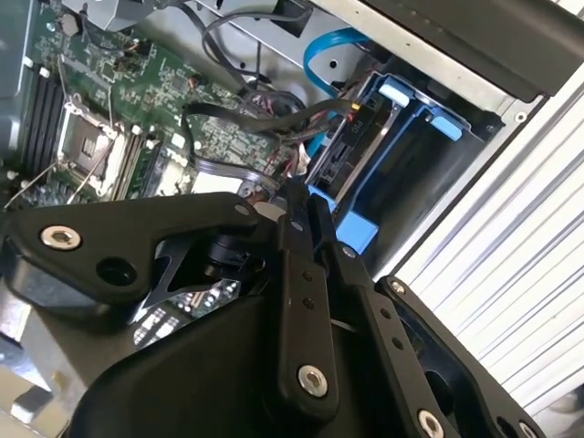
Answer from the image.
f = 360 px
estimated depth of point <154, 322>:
46.7 centimetres
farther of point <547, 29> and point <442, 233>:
point <442, 233>
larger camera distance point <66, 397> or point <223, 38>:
point <223, 38>
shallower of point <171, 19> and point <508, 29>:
point <508, 29>
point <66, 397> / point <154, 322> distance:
43.9 centimetres
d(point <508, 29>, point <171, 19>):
30.7 centimetres
